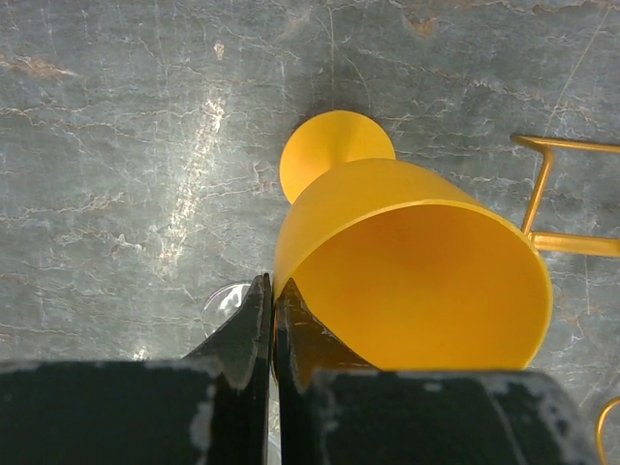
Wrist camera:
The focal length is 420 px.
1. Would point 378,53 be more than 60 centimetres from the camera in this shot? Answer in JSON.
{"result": false}
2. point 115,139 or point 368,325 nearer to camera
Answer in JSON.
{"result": "point 368,325"}
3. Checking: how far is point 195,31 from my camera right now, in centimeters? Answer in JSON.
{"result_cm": 25.3}
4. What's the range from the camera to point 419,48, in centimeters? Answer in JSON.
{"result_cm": 26.8}
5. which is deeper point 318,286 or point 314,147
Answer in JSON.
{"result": "point 314,147"}
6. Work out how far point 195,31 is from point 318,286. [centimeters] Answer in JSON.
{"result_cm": 17.9}
